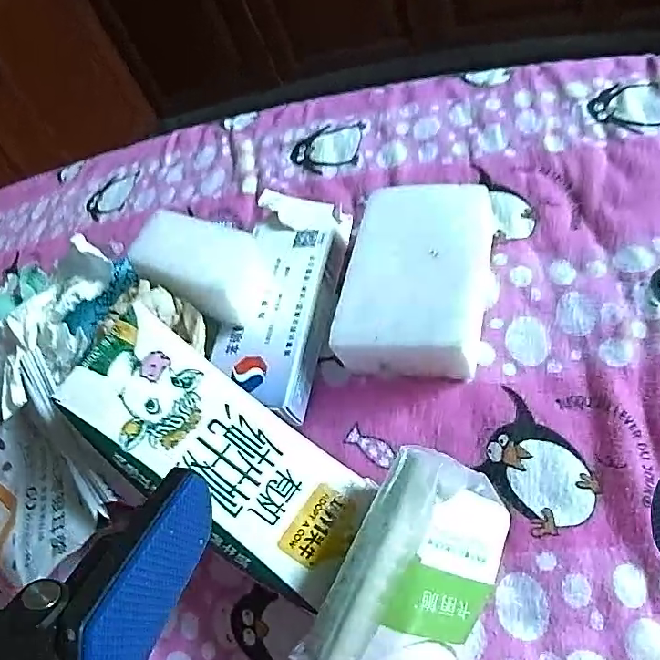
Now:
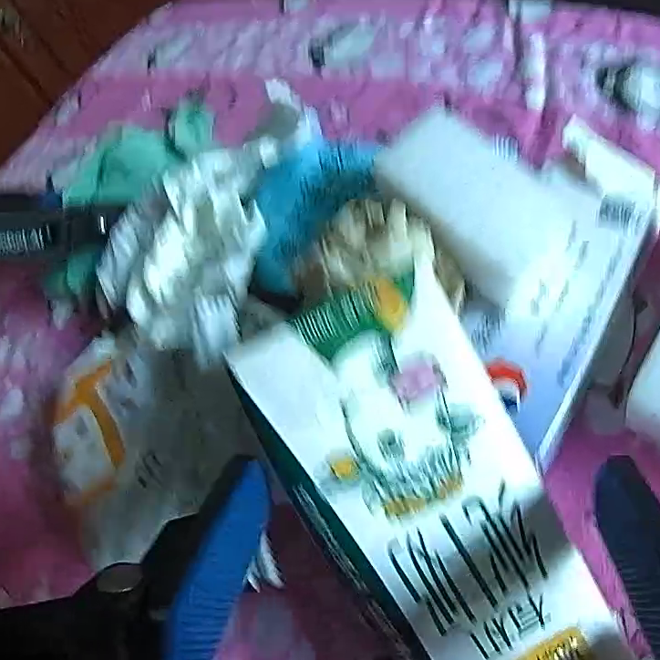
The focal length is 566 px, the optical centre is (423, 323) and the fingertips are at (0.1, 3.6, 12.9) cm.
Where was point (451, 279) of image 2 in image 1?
[193, 317]
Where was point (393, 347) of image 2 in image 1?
[135, 354]
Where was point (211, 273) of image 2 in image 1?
[47, 364]
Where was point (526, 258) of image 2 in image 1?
[228, 277]
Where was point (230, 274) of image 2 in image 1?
[59, 361]
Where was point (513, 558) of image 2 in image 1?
[254, 449]
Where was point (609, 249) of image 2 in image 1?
[304, 263]
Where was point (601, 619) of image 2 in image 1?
[347, 478]
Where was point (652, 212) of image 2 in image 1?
[334, 228]
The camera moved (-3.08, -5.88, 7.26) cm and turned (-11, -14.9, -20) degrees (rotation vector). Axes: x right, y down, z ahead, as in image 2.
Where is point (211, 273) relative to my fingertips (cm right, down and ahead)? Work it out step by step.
Match in image 1: (47, 364)
Lens distortion: too large to triangulate
Depth by eye ≈ 18.2 cm
Right of the camera ≈ -7.2 cm
Down from the camera ≈ -1.7 cm
From the fingertips = (right, down, depth) - fingertips = (-7.2, -1.7, 18.2) - (0.1, 3.6, 12.9) = (-7.3, -5.3, 5.3) cm
Is that point where the fingertips would close? no
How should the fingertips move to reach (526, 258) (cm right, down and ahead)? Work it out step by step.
Match in image 1: (228, 277)
Lens distortion: small
With the camera's turn undone = (228, 277) rotated by (11, 14.9, 20) degrees = (421, 132)
Disparity in y = 132 - 258 = -126 px
Pixels from centre = 132 - 323 = -191 px
Depth = (focal length · move down - pixels from centre · move ahead) / disparity = (566 · (-5.88) - (-191) · 7.26) / (-126) = (-3328.08 - (-1386.66)) / (-126) = -1941.42 / (-126) = 15.4 cm
Right of the camera = (x - centre x) · depth / focal length = (526 - 423) · 15.4 / 566 = 2.8 cm
Down from the camera = (y - centre y) · depth / focal length = (258 - 323) · 15.4 / 566 = -1.8 cm
From the fingertips = (right, down, depth) - fingertips = (2.8, -1.8, 15.4) - (0.1, 3.6, 12.9) = (2.7, -5.4, 2.5) cm
Is that point where the fingertips would close? no
